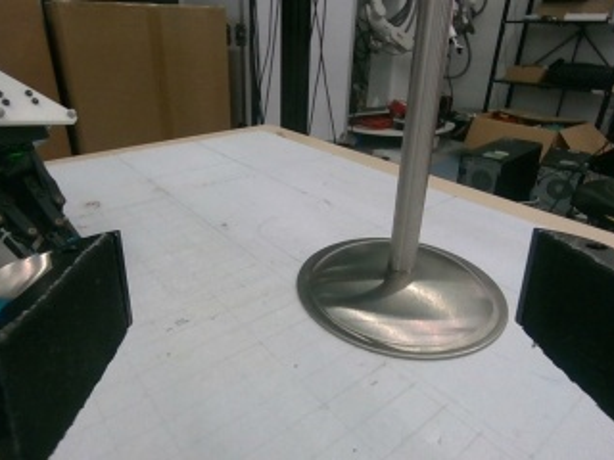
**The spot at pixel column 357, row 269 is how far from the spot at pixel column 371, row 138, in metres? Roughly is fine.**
2.55 metres

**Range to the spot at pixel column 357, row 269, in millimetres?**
320 millimetres

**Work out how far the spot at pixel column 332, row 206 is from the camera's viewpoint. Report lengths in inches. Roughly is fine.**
18 inches

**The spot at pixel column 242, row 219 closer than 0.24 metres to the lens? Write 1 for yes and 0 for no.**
0

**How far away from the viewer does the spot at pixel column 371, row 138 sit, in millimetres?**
2766 millimetres

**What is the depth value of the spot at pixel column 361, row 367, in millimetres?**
240 millimetres

